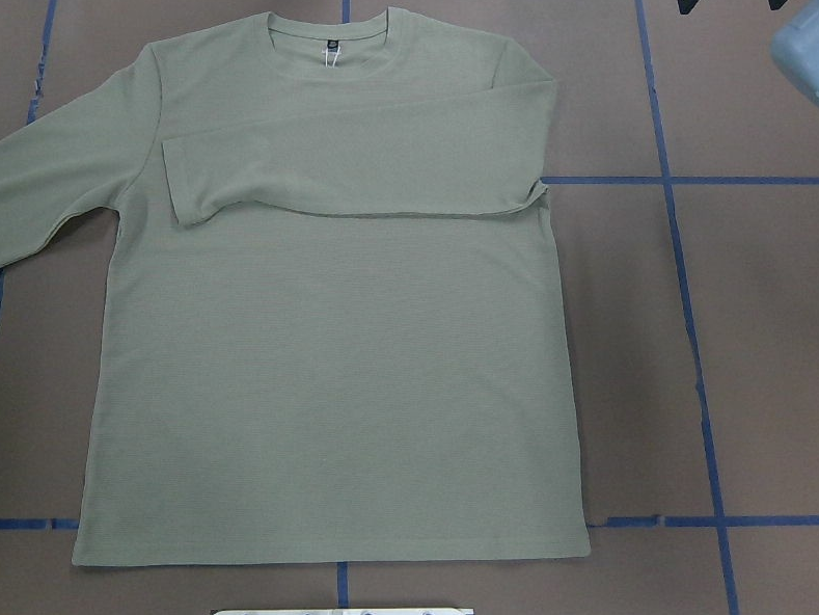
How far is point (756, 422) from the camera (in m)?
0.798
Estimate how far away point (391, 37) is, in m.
0.970
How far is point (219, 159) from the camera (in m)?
0.900
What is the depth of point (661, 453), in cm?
78.7
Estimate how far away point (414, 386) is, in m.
0.805
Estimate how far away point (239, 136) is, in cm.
91.1
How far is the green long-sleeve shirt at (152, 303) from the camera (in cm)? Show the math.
Actual size ~ 63.5 cm
Opposite edges: (146, 42), (158, 564)
Apparent size = sqrt((158 - 146)**2 + (564 - 42)**2) = 522 px
Focal length ~ 730 px
Depth = focal length * actual size / apparent size = 730 * 63.5 / 522 = 88.8 cm
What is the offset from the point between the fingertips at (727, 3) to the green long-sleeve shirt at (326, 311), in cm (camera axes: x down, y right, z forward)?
31.1, -40.2, 11.6
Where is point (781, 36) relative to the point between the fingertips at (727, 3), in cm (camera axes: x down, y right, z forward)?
10.1, -6.9, -21.3
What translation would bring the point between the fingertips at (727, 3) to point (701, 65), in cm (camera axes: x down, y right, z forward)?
-0.7, 9.0, 24.8
